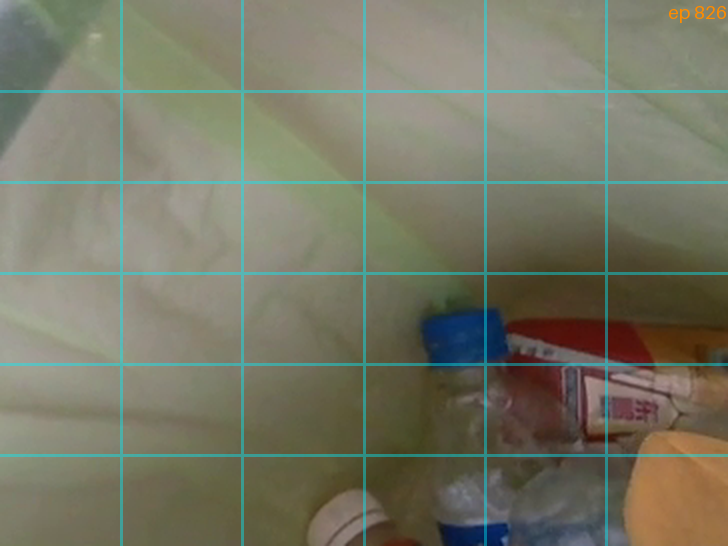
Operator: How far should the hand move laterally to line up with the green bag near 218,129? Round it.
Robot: Left by 1 centimetre.
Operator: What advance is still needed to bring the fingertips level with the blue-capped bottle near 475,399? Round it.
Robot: 15 centimetres.
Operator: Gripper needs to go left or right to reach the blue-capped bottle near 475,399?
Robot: Right.
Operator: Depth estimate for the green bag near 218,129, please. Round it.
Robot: 19 centimetres.
